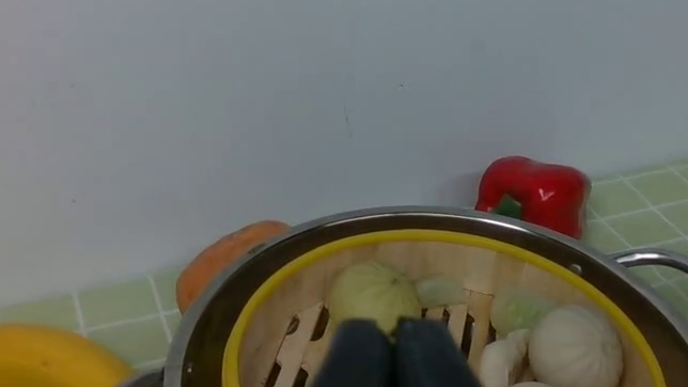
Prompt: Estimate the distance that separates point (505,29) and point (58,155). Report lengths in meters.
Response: 0.296

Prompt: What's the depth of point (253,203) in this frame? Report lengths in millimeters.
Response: 637

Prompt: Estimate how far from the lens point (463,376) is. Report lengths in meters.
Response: 0.100

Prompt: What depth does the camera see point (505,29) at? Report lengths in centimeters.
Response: 63.6

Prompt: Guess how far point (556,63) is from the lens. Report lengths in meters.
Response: 0.671

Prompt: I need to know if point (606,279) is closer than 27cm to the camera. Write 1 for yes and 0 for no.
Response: 0

